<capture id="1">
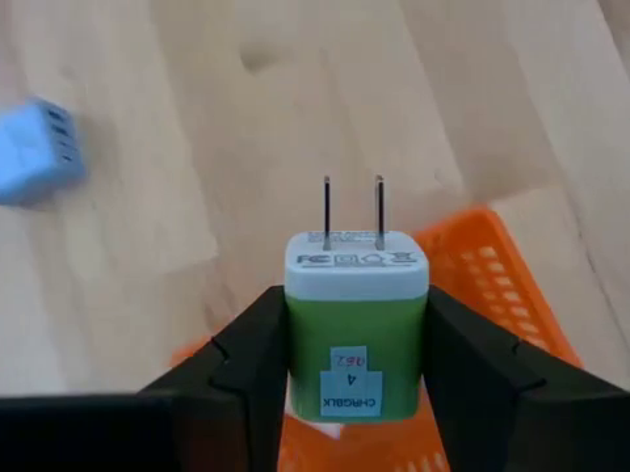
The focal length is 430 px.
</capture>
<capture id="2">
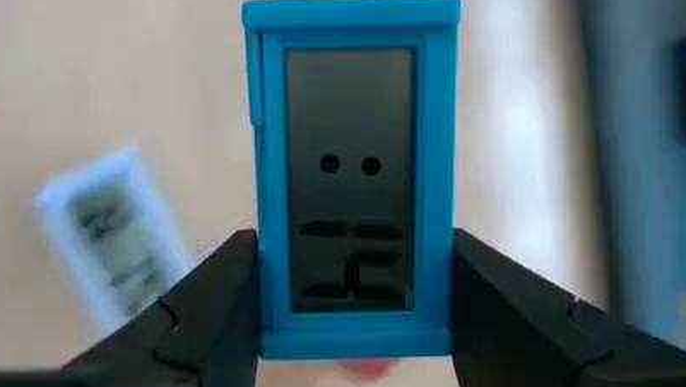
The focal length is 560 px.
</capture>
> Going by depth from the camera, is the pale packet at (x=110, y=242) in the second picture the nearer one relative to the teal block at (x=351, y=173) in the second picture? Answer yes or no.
no
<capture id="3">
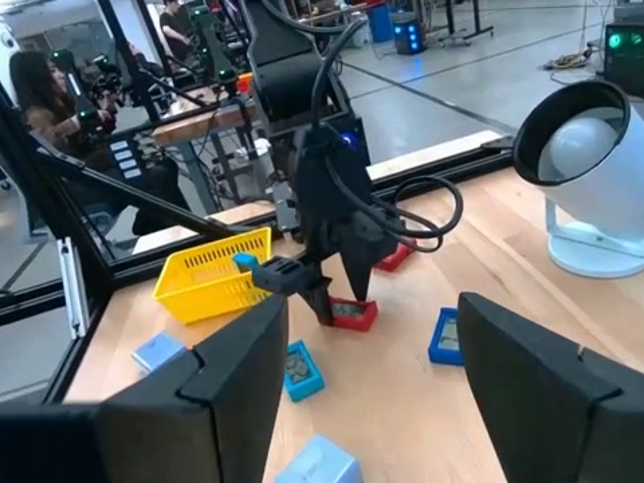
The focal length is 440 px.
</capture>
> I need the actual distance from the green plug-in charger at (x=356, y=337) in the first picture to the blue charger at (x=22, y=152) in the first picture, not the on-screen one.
roughly 23.9 cm
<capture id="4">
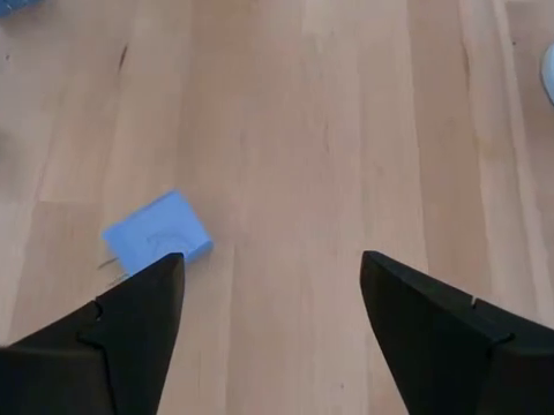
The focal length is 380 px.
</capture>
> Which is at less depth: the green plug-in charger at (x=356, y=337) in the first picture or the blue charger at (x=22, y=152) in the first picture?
the green plug-in charger
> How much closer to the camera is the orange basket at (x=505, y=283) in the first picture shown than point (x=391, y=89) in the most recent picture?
11.3 cm
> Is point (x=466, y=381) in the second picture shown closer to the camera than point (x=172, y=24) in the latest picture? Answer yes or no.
yes
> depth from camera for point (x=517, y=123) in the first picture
roughly 21.9 cm
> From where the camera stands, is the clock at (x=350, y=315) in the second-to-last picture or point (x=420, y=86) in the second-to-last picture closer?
the clock at (x=350, y=315) in the second-to-last picture
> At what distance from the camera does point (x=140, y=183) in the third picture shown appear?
roughly 201.4 cm
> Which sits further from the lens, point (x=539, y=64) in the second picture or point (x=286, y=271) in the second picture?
point (x=539, y=64) in the second picture
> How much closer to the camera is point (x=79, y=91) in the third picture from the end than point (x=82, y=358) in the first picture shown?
6.4 cm
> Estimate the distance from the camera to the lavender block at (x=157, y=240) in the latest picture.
roughly 22.6 cm
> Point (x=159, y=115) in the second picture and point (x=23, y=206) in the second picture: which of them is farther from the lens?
point (x=159, y=115) in the second picture
